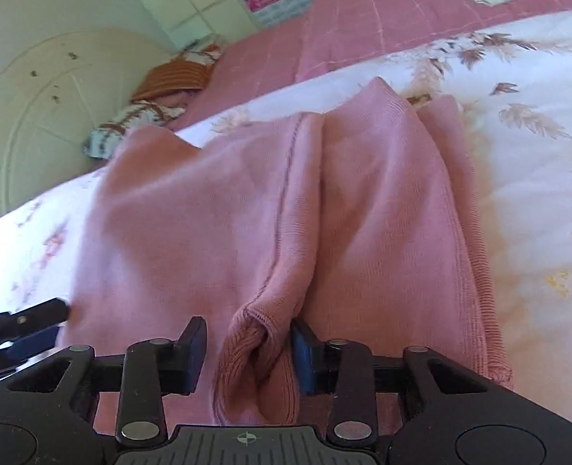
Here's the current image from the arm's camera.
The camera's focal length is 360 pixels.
| real distance the cream headboard near [44, 122] to the pink blanket near [368, 21] | 133.4 cm |
| camera depth of the garment near [199, 214] | 19.8 cm |
| farther item, the cream headboard near [44, 122] vs the point at [489, 249] | the cream headboard near [44, 122] |
| the pink blanket near [368, 21]/the point at [178, 4] farther from lens | the point at [178, 4] |
| the point at [491, 129] depth value | 20.3 cm |
